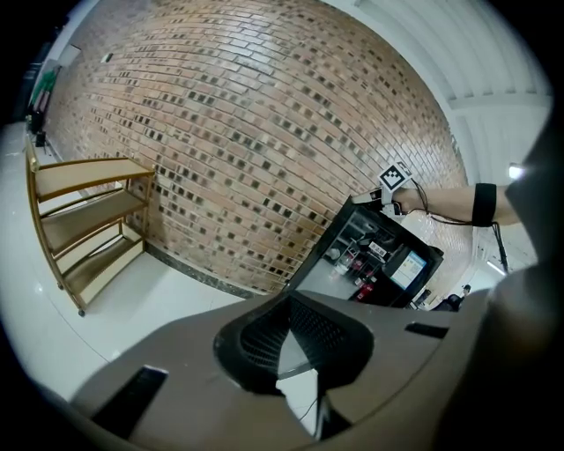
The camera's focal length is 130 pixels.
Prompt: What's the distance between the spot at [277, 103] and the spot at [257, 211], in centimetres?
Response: 61.3cm

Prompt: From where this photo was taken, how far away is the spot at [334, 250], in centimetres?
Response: 46.8cm

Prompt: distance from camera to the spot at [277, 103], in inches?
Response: 22.3in

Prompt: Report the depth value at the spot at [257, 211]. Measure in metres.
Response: 0.770m

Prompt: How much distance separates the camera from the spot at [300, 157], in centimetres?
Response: 68.5cm

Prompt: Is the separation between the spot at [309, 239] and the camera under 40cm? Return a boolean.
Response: false

